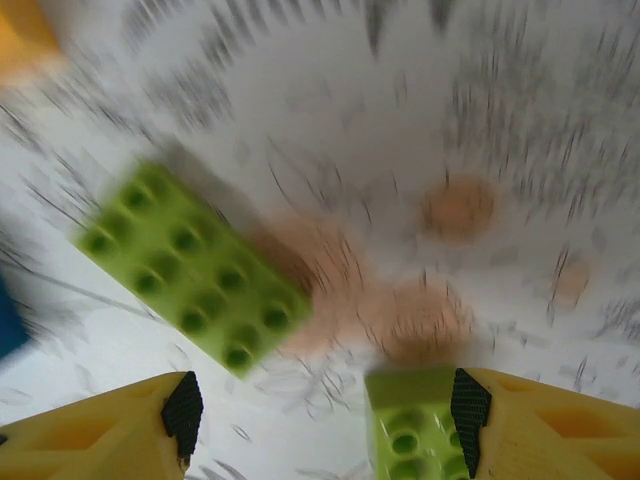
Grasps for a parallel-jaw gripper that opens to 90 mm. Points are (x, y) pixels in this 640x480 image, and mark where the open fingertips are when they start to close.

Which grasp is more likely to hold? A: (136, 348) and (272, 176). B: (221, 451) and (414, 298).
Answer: A

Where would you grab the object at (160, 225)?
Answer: [[143, 330], [264, 202]]

